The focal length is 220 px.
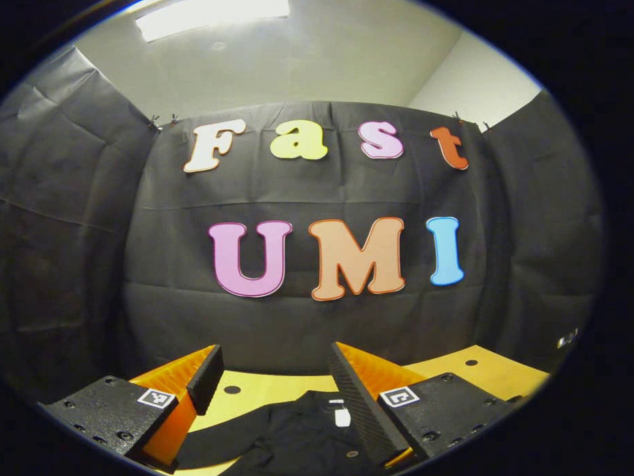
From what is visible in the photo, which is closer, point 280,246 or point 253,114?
point 280,246

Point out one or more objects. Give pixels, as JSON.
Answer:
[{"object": "yellow wooden table", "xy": [455, 369]}, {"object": "black button-up shirt", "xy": [305, 438]}]

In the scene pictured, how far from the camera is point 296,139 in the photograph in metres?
0.79

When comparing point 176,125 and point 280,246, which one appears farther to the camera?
point 176,125

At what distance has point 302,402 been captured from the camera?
0.40 meters

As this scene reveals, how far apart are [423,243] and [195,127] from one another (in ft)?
3.83

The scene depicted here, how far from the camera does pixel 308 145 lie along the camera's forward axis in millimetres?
785

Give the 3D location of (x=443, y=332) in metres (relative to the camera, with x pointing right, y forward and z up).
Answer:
(0.504, 0.652, -0.394)

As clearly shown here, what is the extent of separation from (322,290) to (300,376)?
13.98 inches

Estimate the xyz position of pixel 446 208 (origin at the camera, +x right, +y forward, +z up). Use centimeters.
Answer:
(50.4, 72.0, 12.8)

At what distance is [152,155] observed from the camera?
784 millimetres

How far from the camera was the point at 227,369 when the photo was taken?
0.59 metres

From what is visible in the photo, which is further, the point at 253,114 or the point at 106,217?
the point at 253,114

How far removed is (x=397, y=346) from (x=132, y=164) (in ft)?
4.53

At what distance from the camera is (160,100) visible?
1418 millimetres

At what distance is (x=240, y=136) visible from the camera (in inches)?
31.74

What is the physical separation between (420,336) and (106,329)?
1172 millimetres

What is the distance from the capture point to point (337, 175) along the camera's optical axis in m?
0.76
